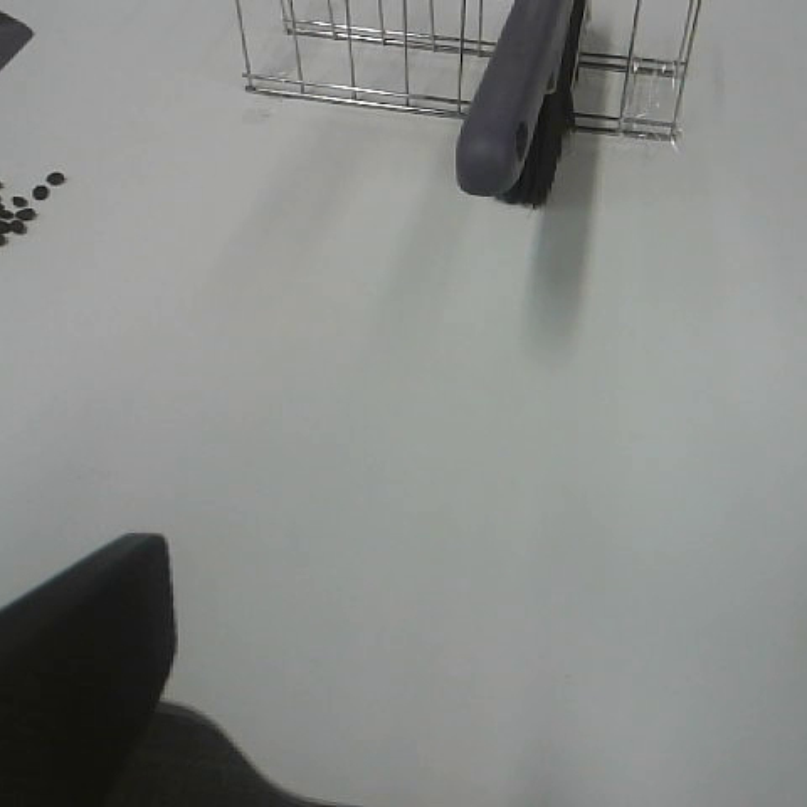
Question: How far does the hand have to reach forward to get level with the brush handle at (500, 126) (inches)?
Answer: roughly 10.2 inches

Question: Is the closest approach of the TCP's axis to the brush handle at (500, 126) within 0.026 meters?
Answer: no

